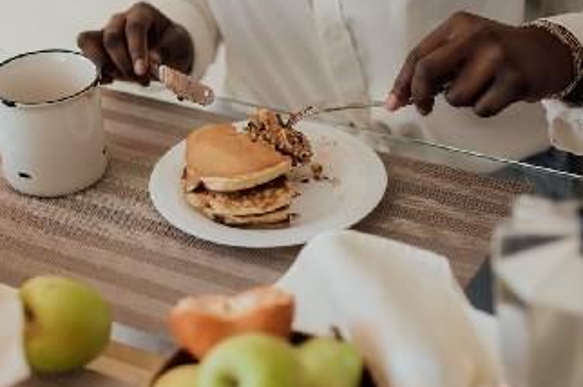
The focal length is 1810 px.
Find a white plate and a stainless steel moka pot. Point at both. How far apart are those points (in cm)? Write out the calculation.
White plate: at (308, 207), depth ≈ 139.1 cm
Stainless steel moka pot: at (582, 357), depth ≈ 100.4 cm
Gap across the image ≈ 14.9 cm
Depth gap = 139.1 - 100.4 = 38.7 cm
Distance = √(gap across the image² + depth gap²) = √(14.9² + 38.7²) = 41.5 cm
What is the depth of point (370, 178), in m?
1.409
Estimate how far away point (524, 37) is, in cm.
146.4
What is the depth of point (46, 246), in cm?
137.4
